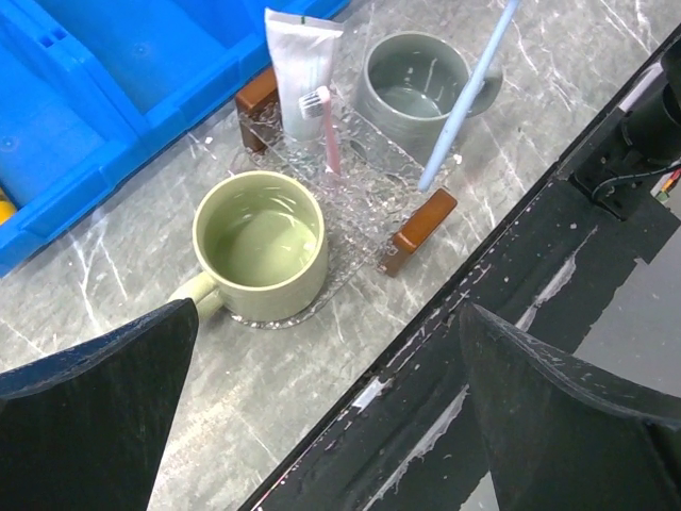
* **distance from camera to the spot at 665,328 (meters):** 0.417
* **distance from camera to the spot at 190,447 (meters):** 0.357
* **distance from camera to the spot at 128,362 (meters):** 0.104
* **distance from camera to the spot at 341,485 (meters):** 0.356
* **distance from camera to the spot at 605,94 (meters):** 0.501
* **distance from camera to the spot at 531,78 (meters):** 0.499
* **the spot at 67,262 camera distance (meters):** 0.393
